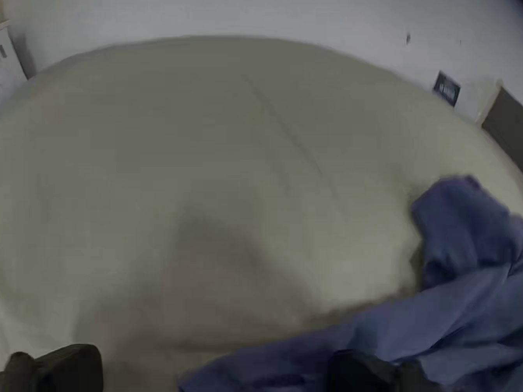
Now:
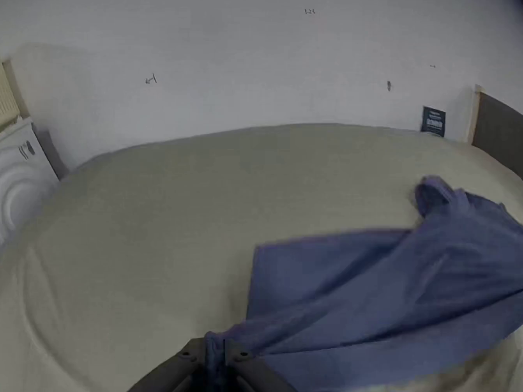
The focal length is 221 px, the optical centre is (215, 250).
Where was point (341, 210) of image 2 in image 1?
[345, 100]
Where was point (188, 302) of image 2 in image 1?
[122, 150]
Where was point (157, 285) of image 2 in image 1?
[89, 138]
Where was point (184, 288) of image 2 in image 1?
[122, 136]
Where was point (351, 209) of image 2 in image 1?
[358, 103]
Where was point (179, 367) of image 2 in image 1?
on the gripper
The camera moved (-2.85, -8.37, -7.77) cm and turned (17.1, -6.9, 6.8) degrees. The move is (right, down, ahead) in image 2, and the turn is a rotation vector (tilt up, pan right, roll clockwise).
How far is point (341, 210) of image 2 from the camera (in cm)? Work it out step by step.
In image 1: (345, 100)
Lens distortion: too large to triangulate
Depth ≈ 32.0 cm
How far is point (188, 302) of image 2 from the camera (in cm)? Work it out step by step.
In image 1: (122, 150)
Lens distortion: too large to triangulate
Depth ≈ 25.8 cm
